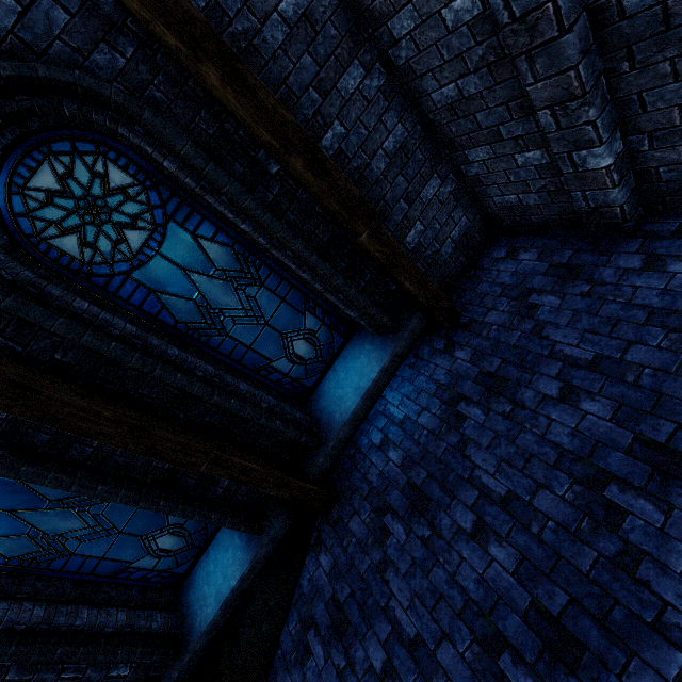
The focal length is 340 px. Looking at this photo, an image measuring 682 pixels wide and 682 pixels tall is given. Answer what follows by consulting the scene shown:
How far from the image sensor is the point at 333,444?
13.6 ft

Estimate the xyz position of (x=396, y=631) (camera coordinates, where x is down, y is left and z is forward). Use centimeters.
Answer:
(269, -52, 315)

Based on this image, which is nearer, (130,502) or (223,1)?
(223,1)

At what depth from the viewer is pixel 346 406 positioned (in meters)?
4.27

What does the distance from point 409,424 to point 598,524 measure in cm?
202

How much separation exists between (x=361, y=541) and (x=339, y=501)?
0.62 meters

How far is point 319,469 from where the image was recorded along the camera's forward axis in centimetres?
416

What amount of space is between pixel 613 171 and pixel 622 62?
837 mm

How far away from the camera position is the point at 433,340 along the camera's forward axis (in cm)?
468

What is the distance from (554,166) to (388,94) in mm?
1892

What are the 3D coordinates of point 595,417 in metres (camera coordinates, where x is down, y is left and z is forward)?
(0.65, -2.18, 2.93)

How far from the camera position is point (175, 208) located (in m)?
3.38

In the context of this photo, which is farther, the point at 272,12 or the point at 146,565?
the point at 146,565

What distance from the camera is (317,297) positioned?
438 centimetres

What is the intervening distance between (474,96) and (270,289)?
9.42 ft

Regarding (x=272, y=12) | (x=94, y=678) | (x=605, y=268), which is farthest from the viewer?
(x=94, y=678)

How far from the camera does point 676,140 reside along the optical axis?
2.80m

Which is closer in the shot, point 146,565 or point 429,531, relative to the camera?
point 429,531

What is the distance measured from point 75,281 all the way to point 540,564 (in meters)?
4.68

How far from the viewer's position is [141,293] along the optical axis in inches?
136

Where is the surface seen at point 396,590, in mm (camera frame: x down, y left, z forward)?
(2445, -547, 3336)

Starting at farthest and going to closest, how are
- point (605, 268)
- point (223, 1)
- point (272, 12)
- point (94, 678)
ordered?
point (94, 678), point (605, 268), point (272, 12), point (223, 1)

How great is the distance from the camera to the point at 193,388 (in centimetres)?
328
